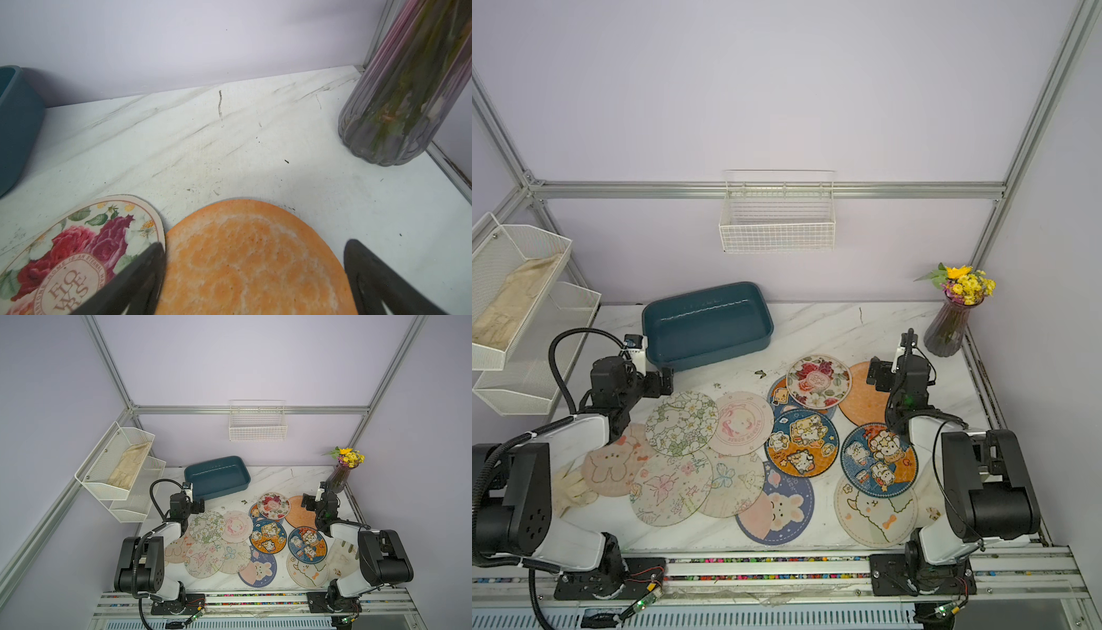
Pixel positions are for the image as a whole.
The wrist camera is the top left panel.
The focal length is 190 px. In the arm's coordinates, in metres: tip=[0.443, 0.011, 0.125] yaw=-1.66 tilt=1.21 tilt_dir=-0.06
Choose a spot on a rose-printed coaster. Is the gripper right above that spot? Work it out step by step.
Rose-printed coaster: pixel (76, 259)
Spot straight below the gripper: (261, 287)
Offset right in the image ~ -0.199 m
Offset up in the image ~ 0.022 m
Image right, in the arm's axes = (cos(yaw), sin(yaw)) = (cos(-1.66), sin(-1.66)) = (-0.089, -0.996)
Image up, in the arm's axes = (-sin(yaw), cos(yaw)) = (0.996, -0.089)
Move = offset right * image right + offset up * image up = -0.199 * (-0.089, -0.996) + 0.022 * (0.996, -0.089) = (0.040, 0.196) m
New position = tip + move = (0.443, 0.011) + (0.040, 0.196) = (0.483, 0.207) m
Distance to move = sqrt(0.040**2 + 0.196**2) = 0.200 m
Lined up (within 0.02 m)? 0.200 >= 0.02, so no
